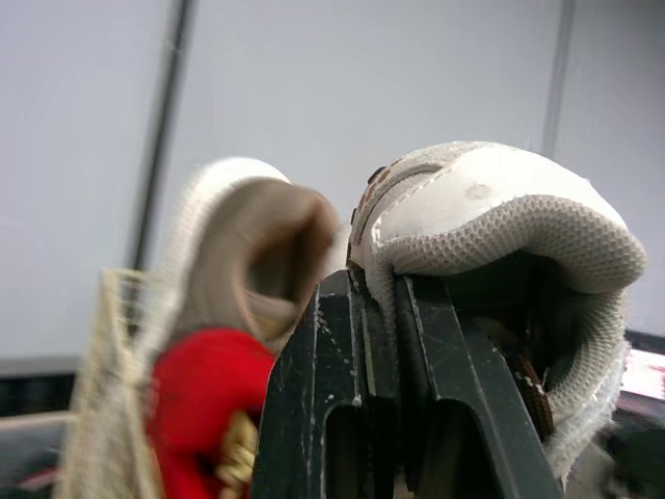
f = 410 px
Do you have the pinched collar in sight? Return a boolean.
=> True
